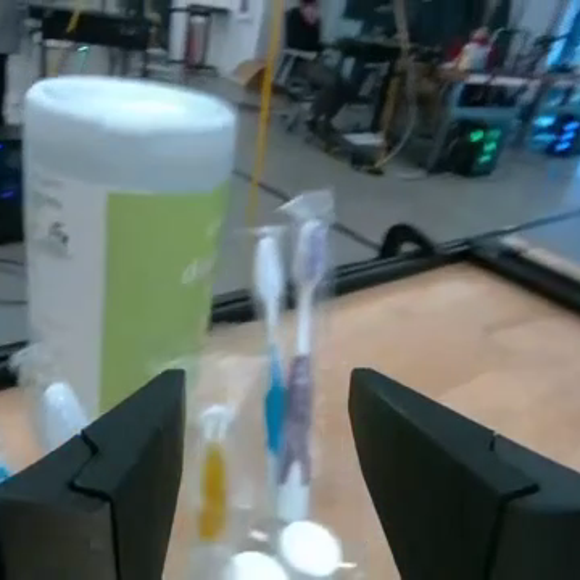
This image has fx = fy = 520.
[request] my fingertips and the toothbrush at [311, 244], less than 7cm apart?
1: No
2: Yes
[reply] 1
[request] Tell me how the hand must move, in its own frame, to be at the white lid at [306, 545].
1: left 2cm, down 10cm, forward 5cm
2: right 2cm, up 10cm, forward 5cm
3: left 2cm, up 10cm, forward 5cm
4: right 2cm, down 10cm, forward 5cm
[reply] 4
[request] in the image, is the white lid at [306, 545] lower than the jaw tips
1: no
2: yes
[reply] 2
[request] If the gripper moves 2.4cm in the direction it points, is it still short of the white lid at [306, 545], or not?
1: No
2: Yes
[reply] 2
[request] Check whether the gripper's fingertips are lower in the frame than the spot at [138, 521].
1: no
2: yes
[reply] 1
